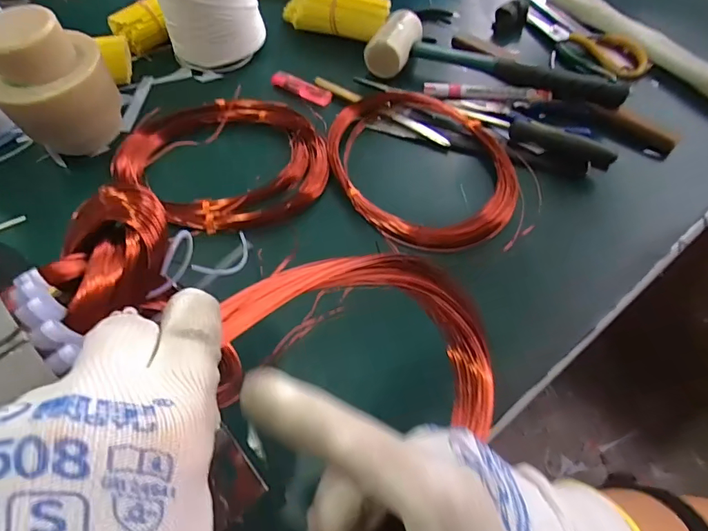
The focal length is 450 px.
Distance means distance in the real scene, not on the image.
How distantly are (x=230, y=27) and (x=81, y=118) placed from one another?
0.212 meters

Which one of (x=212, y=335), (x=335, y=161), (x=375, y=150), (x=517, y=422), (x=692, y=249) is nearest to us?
(x=212, y=335)

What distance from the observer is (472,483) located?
0.490 feet

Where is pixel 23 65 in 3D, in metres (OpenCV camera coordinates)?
(-0.308, -0.187, 0.418)

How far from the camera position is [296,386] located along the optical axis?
146 millimetres

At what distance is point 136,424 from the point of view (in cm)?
11.3

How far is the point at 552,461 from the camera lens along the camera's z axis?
3.364ft

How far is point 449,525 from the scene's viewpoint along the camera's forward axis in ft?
0.475

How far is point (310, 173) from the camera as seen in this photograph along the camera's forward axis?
46.4 cm

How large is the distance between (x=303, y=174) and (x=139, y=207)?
22.6 centimetres

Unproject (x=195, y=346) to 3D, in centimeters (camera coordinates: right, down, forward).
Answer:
(-5.3, 2.7, 15.0)

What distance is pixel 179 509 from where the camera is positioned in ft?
0.380

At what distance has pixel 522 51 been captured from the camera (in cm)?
60.5

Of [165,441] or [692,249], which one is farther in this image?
[692,249]

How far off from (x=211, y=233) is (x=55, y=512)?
1.150 feet

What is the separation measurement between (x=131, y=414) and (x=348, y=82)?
513mm

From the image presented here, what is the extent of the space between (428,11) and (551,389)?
0.890 meters

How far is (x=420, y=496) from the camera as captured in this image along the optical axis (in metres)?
0.143

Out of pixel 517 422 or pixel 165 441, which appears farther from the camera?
pixel 517 422

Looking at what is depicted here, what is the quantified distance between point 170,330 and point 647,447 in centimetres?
118.5

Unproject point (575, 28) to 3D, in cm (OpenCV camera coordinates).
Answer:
(28.8, -30.8, 58.4)

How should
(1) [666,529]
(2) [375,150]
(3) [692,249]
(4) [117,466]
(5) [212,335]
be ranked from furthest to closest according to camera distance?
(3) [692,249] > (2) [375,150] > (1) [666,529] > (5) [212,335] > (4) [117,466]
